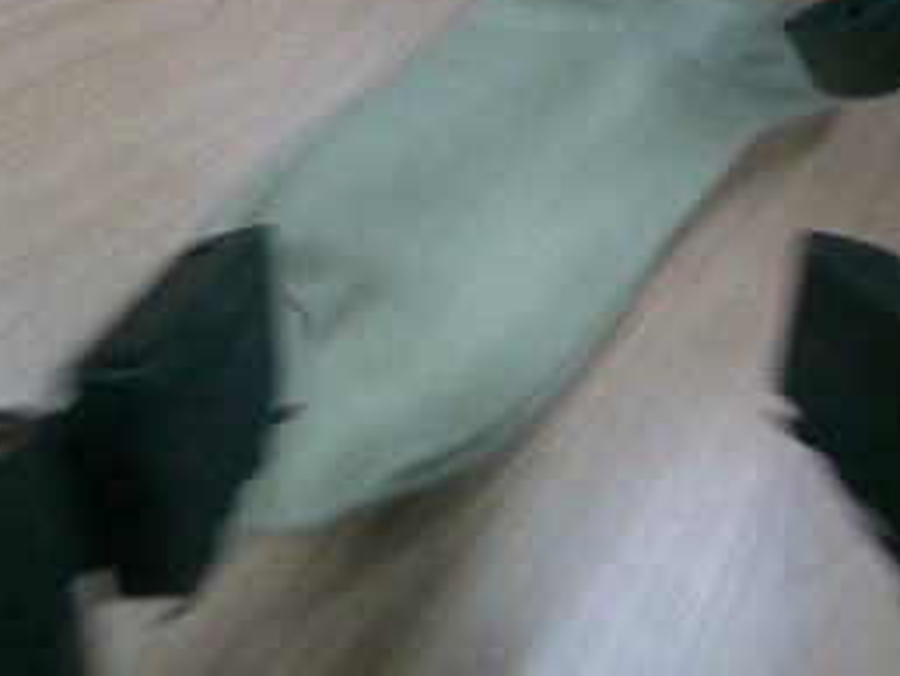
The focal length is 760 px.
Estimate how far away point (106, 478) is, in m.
0.067
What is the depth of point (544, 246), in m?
0.172
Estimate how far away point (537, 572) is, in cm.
14.0
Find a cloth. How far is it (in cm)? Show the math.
Pixel: (474, 204)
Opposite edges: (358, 100), (600, 333)
Apparent span = √((600 - 358)² + (333 - 100)²) = 336 px
Physical span ≈ 7.8 cm
Depth = focal length × physical span / apparent span = 760 × 7.8 / 336 = 17.6 cm
